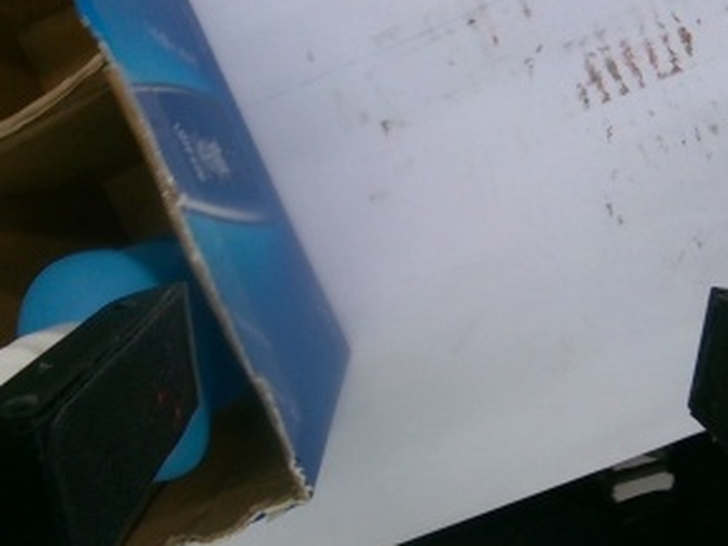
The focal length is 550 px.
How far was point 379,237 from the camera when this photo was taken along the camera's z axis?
326 millimetres

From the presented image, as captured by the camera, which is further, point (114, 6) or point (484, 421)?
point (484, 421)

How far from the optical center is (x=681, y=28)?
30.7 cm

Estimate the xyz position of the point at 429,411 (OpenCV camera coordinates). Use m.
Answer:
(0.042, 0.088, 0.347)

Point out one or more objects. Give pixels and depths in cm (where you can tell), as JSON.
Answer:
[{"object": "torn box wall", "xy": [233, 205], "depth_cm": 22.0}, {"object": "bottle", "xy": [86, 285]}]

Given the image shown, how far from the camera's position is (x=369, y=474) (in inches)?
14.03

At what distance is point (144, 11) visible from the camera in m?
0.206

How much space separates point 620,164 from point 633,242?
0.049 metres

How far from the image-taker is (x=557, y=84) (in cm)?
31.3

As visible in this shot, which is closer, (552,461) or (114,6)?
(114,6)

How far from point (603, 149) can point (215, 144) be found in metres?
0.225

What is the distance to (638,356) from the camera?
0.340 meters

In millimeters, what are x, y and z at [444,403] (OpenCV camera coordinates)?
(52, 83, 346)

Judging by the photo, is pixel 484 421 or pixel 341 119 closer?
pixel 341 119

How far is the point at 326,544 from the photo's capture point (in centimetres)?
36.8

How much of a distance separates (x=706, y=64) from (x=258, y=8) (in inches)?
10.35

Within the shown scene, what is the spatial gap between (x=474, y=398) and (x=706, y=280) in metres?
0.165

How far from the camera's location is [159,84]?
0.621 feet
